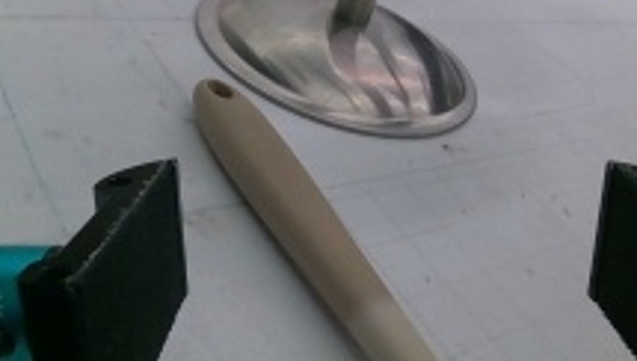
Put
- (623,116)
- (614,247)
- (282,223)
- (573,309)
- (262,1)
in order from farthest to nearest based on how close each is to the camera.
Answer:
(623,116)
(262,1)
(573,309)
(282,223)
(614,247)

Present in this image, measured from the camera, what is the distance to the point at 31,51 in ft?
0.827

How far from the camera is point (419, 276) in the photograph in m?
0.218

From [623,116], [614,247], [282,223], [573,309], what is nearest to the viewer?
[614,247]

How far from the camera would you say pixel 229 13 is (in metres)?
0.317

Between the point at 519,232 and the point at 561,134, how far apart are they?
0.338 feet

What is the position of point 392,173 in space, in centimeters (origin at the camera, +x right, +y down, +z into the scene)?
(3.0, -0.3, 26.1)

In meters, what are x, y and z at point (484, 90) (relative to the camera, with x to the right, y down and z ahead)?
(0.091, -0.050, 0.350)

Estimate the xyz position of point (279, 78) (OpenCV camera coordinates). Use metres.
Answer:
(-0.017, -0.045, 0.285)

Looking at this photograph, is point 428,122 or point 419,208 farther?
point 428,122

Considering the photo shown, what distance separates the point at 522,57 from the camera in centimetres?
40.3

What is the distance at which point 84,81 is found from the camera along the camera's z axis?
0.813 feet

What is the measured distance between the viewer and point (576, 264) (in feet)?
0.819

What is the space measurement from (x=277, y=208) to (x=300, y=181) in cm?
1.4

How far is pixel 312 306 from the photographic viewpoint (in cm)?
19.3

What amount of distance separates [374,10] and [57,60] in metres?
0.177

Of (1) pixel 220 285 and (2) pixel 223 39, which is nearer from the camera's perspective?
(1) pixel 220 285

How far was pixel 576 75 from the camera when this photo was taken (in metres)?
0.408

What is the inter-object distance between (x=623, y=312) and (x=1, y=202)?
0.167 meters

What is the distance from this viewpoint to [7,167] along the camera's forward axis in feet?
0.659

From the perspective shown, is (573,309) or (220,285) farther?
(573,309)

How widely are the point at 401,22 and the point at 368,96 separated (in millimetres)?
86

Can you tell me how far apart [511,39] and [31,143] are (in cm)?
31.6
